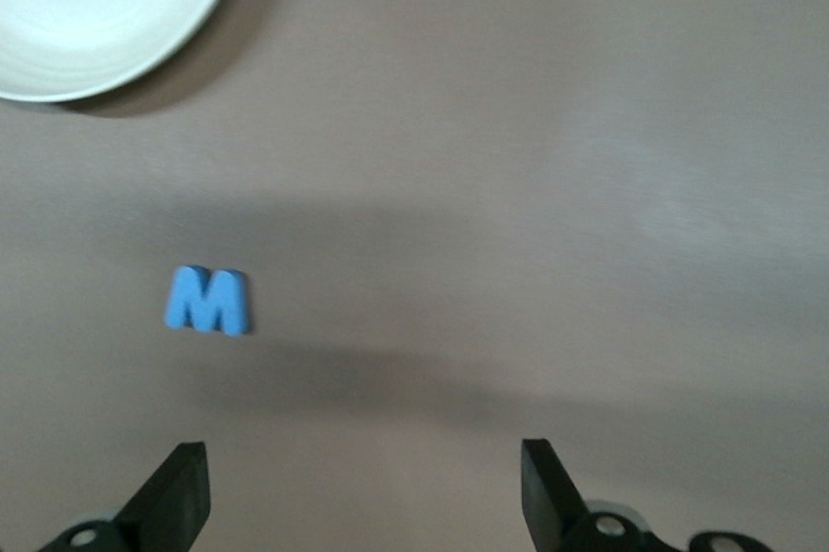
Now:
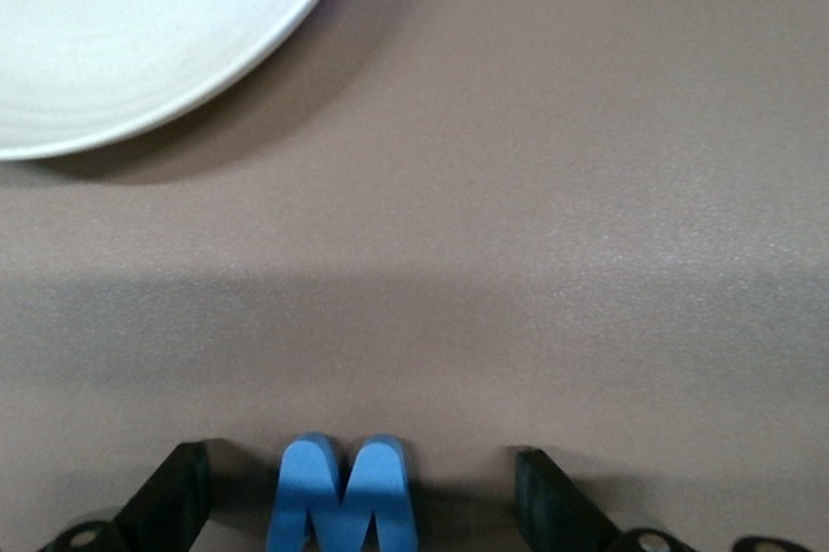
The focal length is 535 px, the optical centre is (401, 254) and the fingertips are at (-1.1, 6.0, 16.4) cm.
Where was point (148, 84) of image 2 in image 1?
[112, 58]
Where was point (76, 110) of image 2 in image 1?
[70, 70]
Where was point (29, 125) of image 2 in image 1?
[42, 77]
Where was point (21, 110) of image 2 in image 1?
[37, 67]
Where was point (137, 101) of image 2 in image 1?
[104, 68]
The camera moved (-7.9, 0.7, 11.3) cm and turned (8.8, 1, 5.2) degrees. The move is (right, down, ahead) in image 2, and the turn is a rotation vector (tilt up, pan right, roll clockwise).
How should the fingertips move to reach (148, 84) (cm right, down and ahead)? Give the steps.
In image 1: (112, 58)
Lens distortion: small
Without the rotation = (112, 58) rotated by (-8.8, -1, -5.2) degrees = (99, 171)
Parallax in y = 171 − 84 = 87 px
Pixels from centre = 171 − 254 = -83 px
Depth = (focal length × move down − pixels from centre × move ahead) / parallax = (535 × 0.7 − (-83) × 11.3) / 87 = (374.5 − (-937.9)) / 87 = 1312.4 / 87 = 15.1 cm
Right of the camera = (x − centre x) × depth / focal length = (148 − 401) × 15.1 / 535 = -7.1 cm
Down from the camera = (y − centre y) × depth / focal length = (84 − 254) × 15.1 / 535 = -4.8 cm
From the fingertips = (right, down, depth) − fingertips = (-7.1, -4.8, 15.1) − (-1.1, 6.0, 16.4) = (-6.0, -10.8, -1.3) cm
Between the fingers? no
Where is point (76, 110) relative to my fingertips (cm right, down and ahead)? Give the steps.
In image 1: (70, 70)
Lens distortion: small
Without the rotation = (70, 70) rotated by (-8.8, -1, -5.2) degrees = (58, 186)
Parallax in y = 186 − 110 = 76 px
Pixels from centre = 186 − 254 = -68 px
Depth = (focal length × move down − pixels from centre × move ahead) / parallax = (535 × 0.7 − (-68) × 11.3) / 76 = (374.5 − (-768.4)) / 76 = 1142.9 / 76 = 15.0 cm
Right of the camera = (x − centre x) × depth / focal length = (76 − 401) × 15.0 / 535 = -9.1 cm
Down from the camera = (y − centre y) × depth / focal length = (110 − 254) × 15.0 / 535 = -4.0 cm
From the fingertips = (right, down, depth) − fingertips = (-9.1, -4.0, 15.0) − (-1.1, 6.0, 16.4) = (-8.0, -10.0, -1.4) cm
Between the fingers? no
